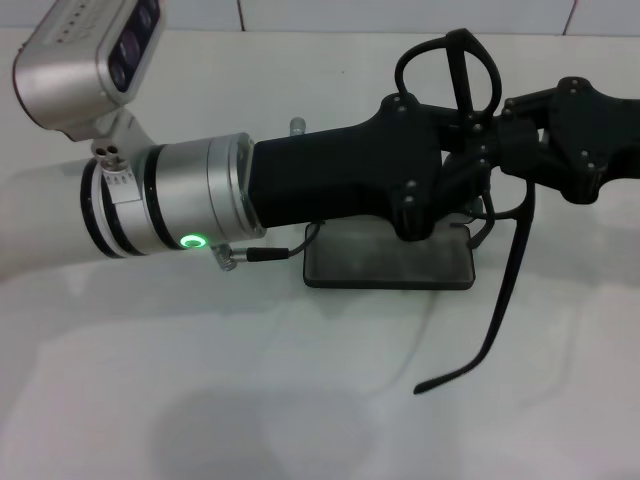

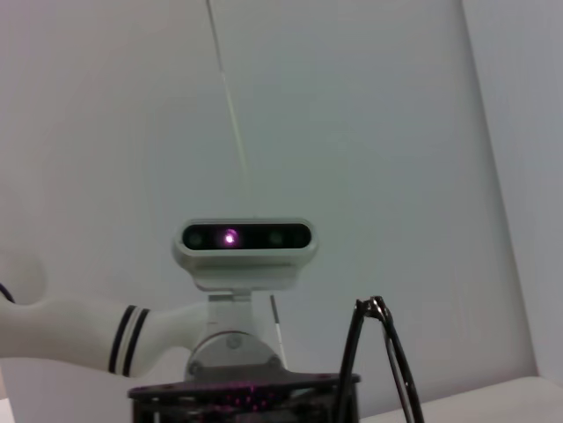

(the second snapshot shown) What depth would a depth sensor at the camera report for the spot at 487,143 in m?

0.860

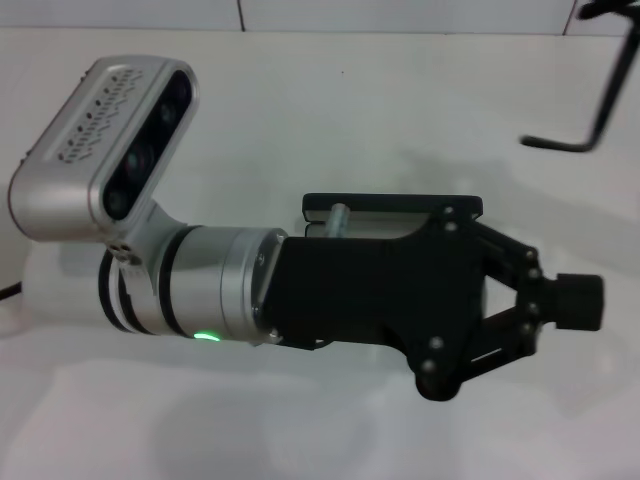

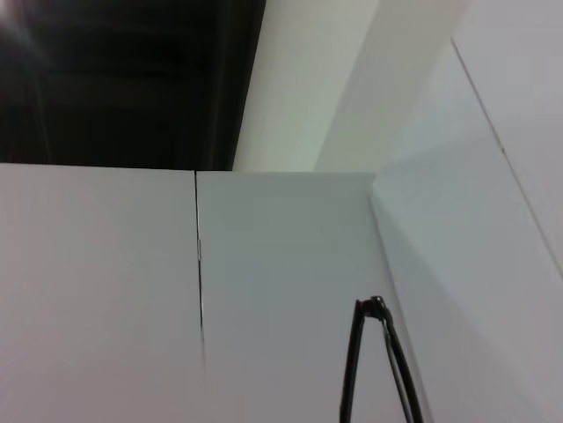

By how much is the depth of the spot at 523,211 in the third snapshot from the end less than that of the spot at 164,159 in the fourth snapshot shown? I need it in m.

2.030

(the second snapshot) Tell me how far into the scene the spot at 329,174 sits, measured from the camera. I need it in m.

0.840

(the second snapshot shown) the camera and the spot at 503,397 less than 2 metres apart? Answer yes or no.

yes

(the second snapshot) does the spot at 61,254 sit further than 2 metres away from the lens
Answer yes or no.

no

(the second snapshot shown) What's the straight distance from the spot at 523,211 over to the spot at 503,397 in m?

0.271

